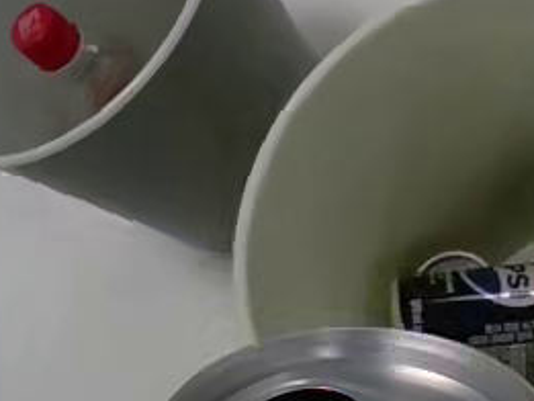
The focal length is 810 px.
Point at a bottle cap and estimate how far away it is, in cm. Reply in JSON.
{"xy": [46, 39], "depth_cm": 44.2}
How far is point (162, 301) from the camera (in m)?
0.613
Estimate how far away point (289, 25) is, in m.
0.494
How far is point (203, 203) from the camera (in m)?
0.490
